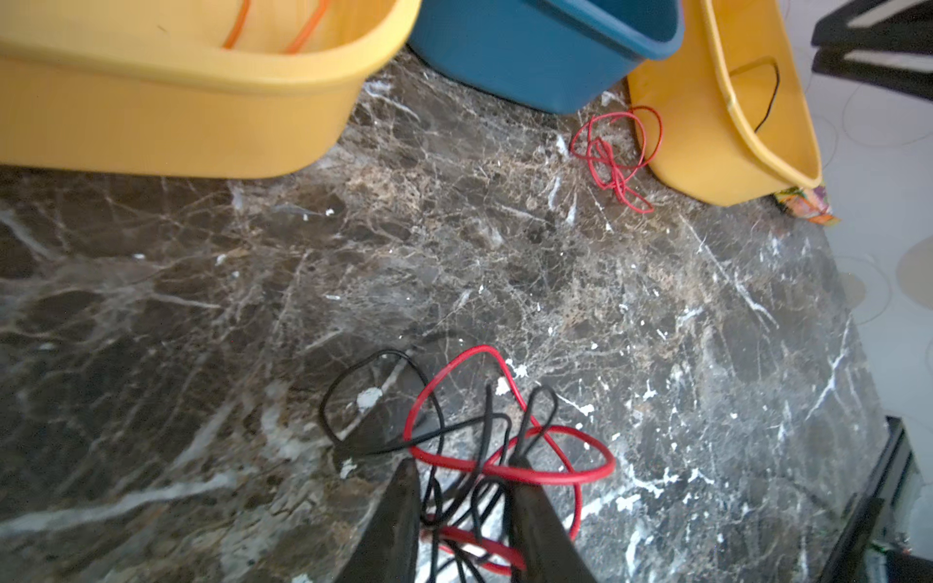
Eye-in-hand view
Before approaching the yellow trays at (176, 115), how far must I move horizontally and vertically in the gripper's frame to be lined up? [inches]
The gripper should go 2.5 in to the left and 3.5 in up.

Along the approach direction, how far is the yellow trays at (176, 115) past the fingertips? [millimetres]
22 mm forward.

